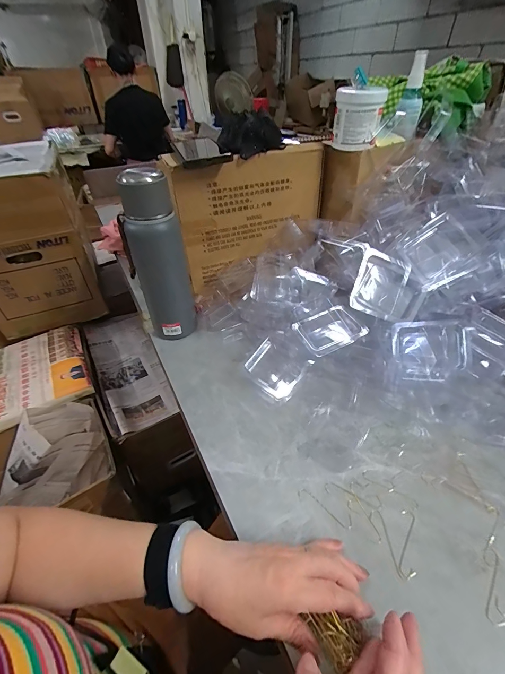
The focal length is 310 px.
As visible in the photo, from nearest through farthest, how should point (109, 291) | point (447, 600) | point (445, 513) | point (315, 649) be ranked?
point (315, 649)
point (447, 600)
point (445, 513)
point (109, 291)

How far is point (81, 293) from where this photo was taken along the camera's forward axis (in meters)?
1.074

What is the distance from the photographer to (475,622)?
10.69 inches

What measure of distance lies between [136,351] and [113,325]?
234 millimetres

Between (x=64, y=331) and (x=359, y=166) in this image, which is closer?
(x=359, y=166)

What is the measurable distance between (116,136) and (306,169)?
7.743 feet

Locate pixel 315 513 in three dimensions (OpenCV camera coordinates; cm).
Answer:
(7.0, 19.8, 34.2)

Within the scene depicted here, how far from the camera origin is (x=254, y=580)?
0.828ft

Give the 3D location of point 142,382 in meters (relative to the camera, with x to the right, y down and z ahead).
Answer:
(-0.353, 0.146, 0.984)

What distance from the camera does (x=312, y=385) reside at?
479mm

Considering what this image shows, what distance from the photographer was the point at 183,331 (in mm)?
590

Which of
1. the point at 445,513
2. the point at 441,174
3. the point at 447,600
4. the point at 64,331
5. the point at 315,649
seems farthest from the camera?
the point at 64,331

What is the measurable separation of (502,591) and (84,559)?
39.7cm

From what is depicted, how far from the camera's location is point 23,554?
0.279 meters

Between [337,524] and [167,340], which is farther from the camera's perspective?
[167,340]

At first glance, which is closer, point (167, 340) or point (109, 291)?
point (167, 340)

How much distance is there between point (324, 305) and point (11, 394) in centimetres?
89.9

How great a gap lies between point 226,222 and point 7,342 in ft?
3.189

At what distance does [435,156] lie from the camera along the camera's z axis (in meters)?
0.533

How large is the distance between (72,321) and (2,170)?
19.23 inches

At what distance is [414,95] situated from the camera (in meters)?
0.529

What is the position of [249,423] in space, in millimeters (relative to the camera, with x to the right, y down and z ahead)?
(-5, 123, 437)

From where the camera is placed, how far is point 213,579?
0.257 meters
